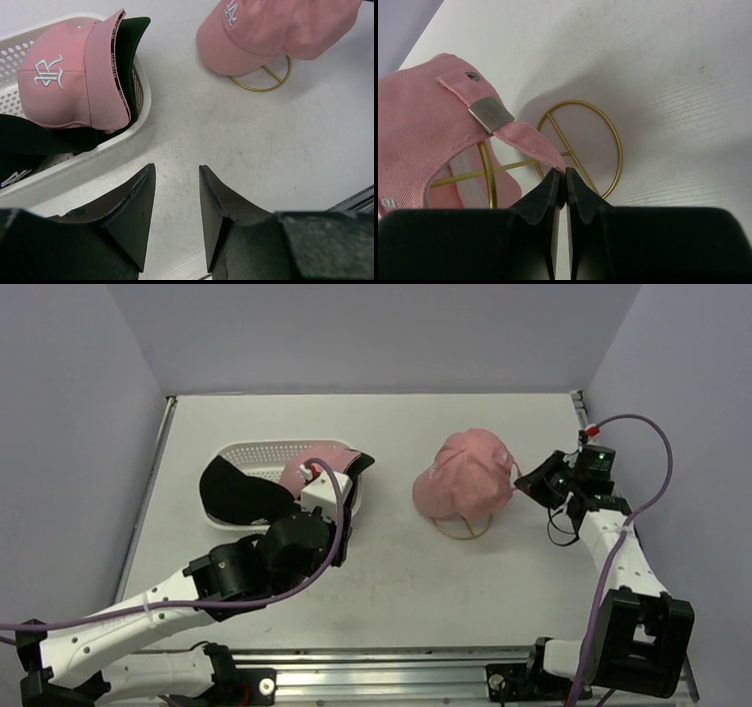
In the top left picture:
Compared with the fingertips, the white perforated plastic basket near (x=143, y=99) sits off to the side by 0.06 m left.
In the pointing direction, the distance still to close between the jaws and the white perforated plastic basket near (x=143, y=99) is 0.19 m.
